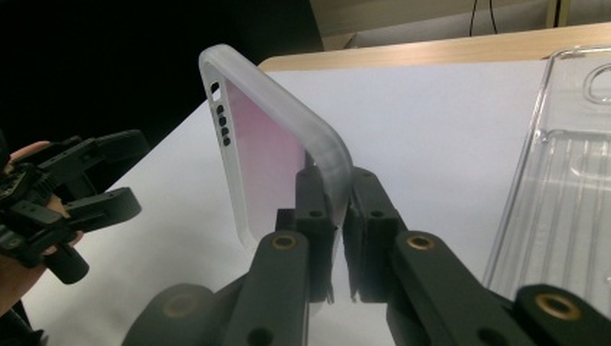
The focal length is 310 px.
The camera depth at the point at (228, 253) is 31.3 cm.
From where the picture was taken, the point at (539, 268) is about 19.7 cm away.
The camera depth at the point at (304, 248) is 6.8 cm.
The depth of the point at (608, 117) is 24.4 cm.
